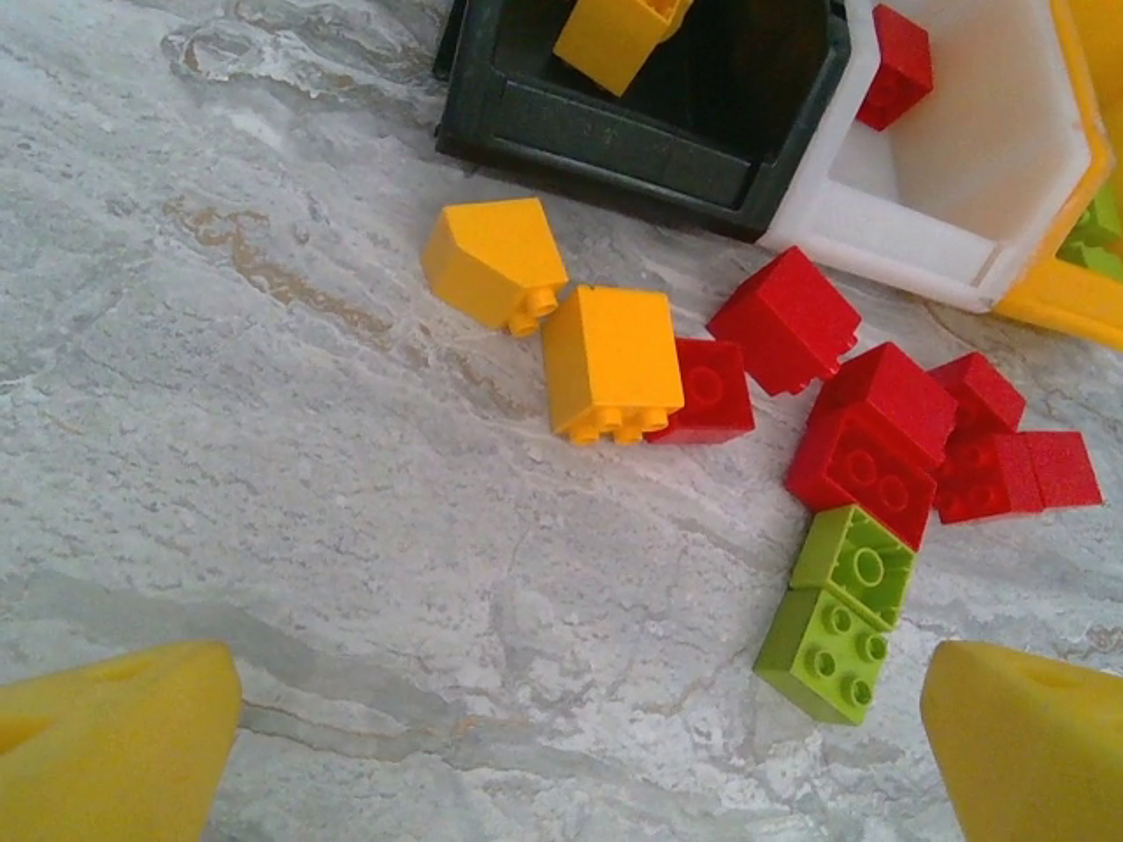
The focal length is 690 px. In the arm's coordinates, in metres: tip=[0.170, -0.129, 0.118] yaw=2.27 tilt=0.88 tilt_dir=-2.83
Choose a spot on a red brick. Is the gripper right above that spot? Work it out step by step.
Red brick: at (899, 65)
Spot straight below the gripper: (416, 676)
Offset right in the picture ≈ 0.192 m
Offset up in the picture ≈ 0.263 m
Picture right, in the arm's axes = (cos(yaw), sin(yaw)) = (cos(2.27), sin(2.27)) = (-0.644, 0.765)
Picture up, in the arm's axes = (-sin(yaw), cos(yaw)) = (-0.765, -0.644)
Move = offset right × picture right + offset up × picture up = 0.192 × (-0.644, 0.765) + 0.263 × (-0.765, -0.644) = (-0.325, -0.022) m
New position = tip + move = (0.170, -0.129) + (-0.325, -0.022) = (-0.155, -0.151) m
Distance to move = √((-0.325)² + (-0.022)²) = 0.326 m
Lined up (within 0.02 m)? 0.326 ≥ 0.02, so no
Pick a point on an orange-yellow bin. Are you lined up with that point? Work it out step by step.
Orange-yellow bin: at (1072, 297)
Spot straight below the gripper: (416, 676)
Offset right in the picture ≈ 0.270 m
Offset up in the picture ≈ 0.157 m
Picture right, in the arm's axes = (cos(yaw), sin(yaw)) = (cos(2.27), sin(2.27)) = (-0.644, 0.765)
Picture up, in the arm's axes = (-sin(yaw), cos(yaw)) = (-0.765, -0.644)
Move = offset right × picture right + offset up × picture up = 0.270 × (-0.644, 0.765) + 0.157 × (-0.765, -0.644) = (-0.294, 0.105) m
New position = tip + move = (0.170, -0.129) + (-0.294, 0.105) = (-0.124, -0.024) m
Distance to move = √((-0.294)² + 0.105²) = 0.312 m
Lined up (within 0.02 m)? 0.312 ≥ 0.02, so no
